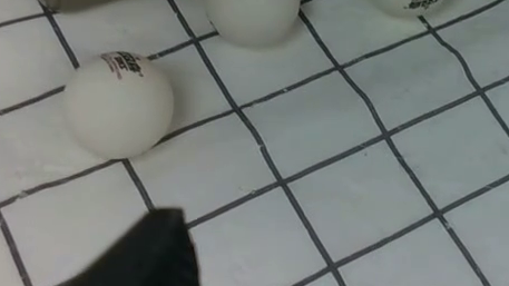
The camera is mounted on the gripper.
Seen from the camera, the white ball at 118,99 lies at a depth of 362 mm.
Measured across, the white ball at 118,99 comes to 39 mm.
